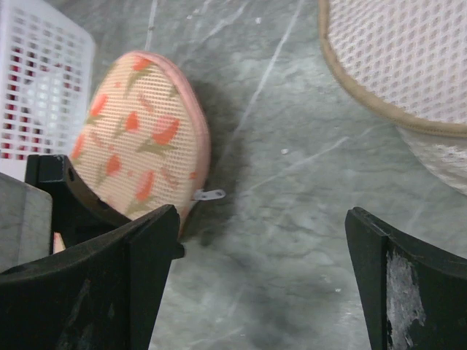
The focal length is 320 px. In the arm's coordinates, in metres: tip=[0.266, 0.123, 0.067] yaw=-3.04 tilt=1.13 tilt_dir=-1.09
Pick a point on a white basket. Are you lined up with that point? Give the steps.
White basket: at (45, 47)
Where the gripper would land if it went straight down: (325, 213)
Gap right in the image ≈ -0.314 m
Gap up in the image ≈ 0.189 m
Image right, in the arm's axes = (cos(yaw), sin(yaw)) = (cos(-3.04), sin(-3.04)) = (-0.995, -0.101)
Image up, in the arm's axes = (-sin(yaw), cos(yaw)) = (0.101, -0.995)
Move = gap right × image right + gap up × image up = -0.314 × (-0.995, -0.101) + 0.189 × (0.101, -0.995) = (0.332, -0.156) m
Target = tip + move = (0.266, 0.123) + (0.332, -0.156) = (0.598, -0.033) m
Distance to move = √(0.332² + (-0.156)²) = 0.367 m
Lined up (within 0.02 m)? 0.367 ≥ 0.02, so no
